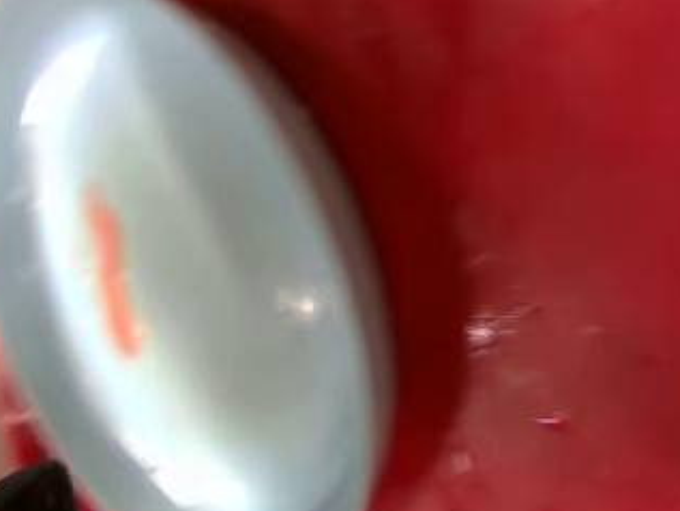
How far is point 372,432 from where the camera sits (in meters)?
0.15

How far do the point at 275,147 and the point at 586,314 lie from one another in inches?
2.79

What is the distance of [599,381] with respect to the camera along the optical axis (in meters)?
0.13

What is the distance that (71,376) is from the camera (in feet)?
0.88

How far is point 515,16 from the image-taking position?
4.71 inches

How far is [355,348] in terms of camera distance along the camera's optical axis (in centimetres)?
14.8

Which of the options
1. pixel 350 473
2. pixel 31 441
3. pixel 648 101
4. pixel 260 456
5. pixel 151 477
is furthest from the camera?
pixel 31 441

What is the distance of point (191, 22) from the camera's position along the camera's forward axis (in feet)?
0.53

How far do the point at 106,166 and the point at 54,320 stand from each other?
0.08m

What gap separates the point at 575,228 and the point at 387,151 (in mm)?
44

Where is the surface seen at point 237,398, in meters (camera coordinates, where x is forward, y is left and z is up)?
(0.209, 0.029, -0.042)

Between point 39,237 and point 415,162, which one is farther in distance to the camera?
point 39,237

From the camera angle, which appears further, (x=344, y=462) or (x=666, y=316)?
(x=344, y=462)

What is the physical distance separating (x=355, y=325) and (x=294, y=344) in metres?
0.04

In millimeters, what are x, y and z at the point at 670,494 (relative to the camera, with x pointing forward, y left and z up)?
(128, -63, -46)

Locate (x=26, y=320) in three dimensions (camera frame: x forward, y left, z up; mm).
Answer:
(267, 113, -24)

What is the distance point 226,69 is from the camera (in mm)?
152

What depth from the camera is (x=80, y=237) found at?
238 millimetres

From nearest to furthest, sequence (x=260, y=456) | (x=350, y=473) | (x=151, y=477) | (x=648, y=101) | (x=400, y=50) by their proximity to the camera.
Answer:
1. (x=648, y=101)
2. (x=400, y=50)
3. (x=350, y=473)
4. (x=260, y=456)
5. (x=151, y=477)

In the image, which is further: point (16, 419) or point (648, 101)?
point (16, 419)

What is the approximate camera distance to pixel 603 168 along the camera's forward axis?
117mm

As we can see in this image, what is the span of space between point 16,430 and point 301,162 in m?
0.24
